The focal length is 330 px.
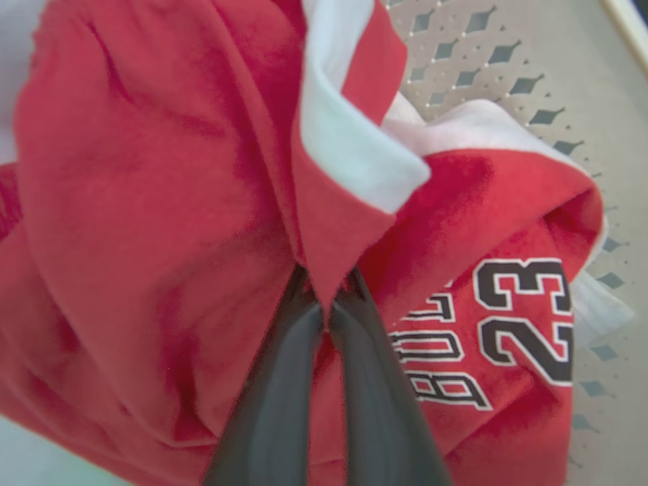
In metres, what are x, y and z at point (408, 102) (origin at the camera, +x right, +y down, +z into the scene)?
(0.035, -0.058, 0.137)

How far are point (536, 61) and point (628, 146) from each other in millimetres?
38

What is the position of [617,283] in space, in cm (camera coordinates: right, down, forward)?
(10.0, 1.4, 10.9)

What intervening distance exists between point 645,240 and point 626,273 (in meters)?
0.01

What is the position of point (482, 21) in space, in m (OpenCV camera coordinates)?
(0.050, -0.070, 0.105)

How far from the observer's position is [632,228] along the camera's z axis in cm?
10.4

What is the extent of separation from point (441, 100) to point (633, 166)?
66 mm

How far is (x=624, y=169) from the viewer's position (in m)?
0.10

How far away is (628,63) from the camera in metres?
0.09

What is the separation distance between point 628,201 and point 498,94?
0.06 meters

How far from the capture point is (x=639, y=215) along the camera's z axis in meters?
0.10

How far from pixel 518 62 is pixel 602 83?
0.03 m

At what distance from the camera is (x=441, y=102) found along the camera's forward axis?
0.13 meters

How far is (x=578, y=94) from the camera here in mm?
100

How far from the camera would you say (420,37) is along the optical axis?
12.0 centimetres

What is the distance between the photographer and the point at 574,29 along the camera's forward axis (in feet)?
0.30

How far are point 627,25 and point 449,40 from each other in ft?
0.16

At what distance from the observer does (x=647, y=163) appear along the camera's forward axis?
0.10 meters
